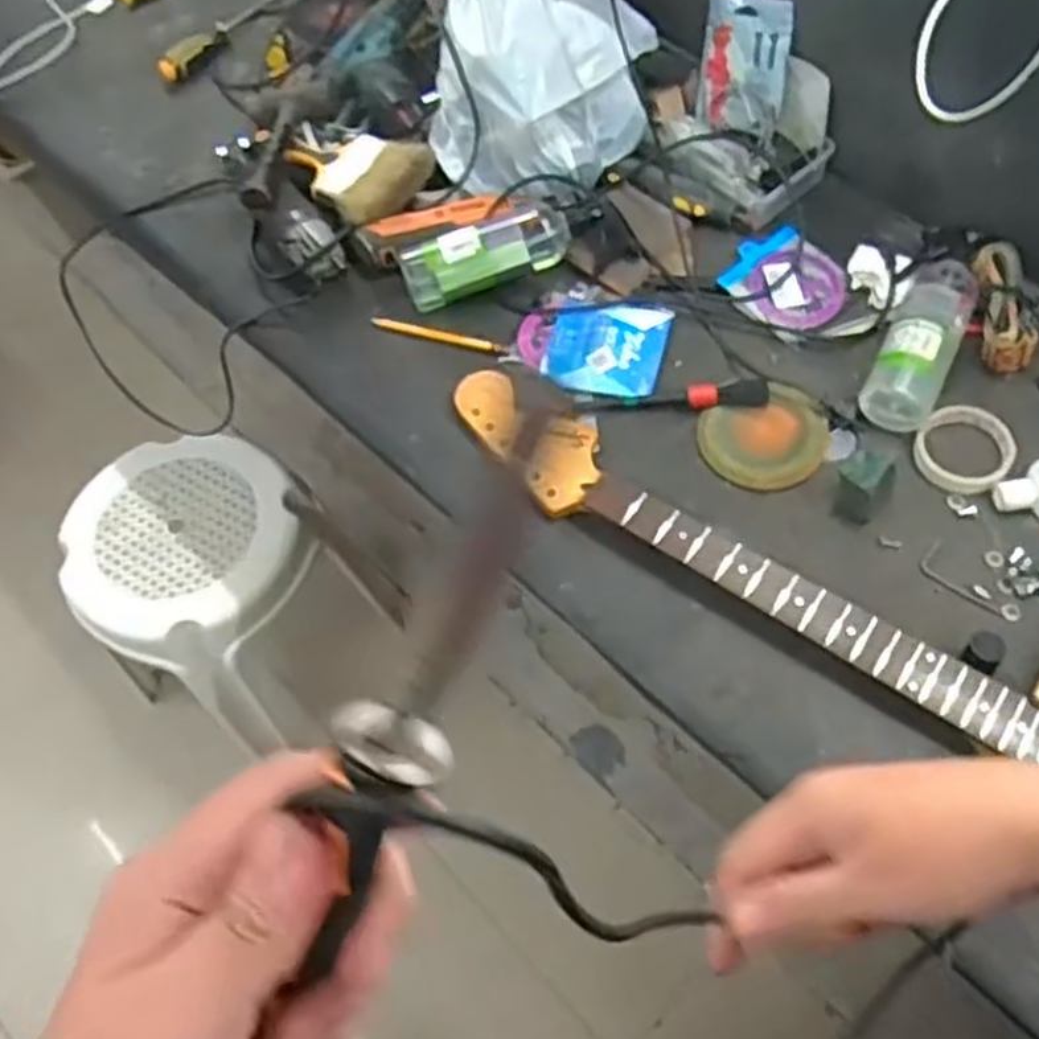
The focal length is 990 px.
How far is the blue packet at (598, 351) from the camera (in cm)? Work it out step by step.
Edge pixels: (543, 352), (665, 351)
True size ≈ 12.4 cm
Size in pixels = √((665 − 543)² + (352 − 351)²) = 122 px
Distance = focal length × true size ÷ size in pixels = 990 × 12.4 ÷ 122 = 100.6 cm
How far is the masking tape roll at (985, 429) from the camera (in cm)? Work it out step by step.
Edge pixels: (911, 451), (1018, 451)
True size ≈ 9.9 cm
Size in pixels = 1018 − 911 = 107 px
Distance = focal length × true size ÷ size in pixels = 990 × 9.9 ÷ 107 = 91.6 cm
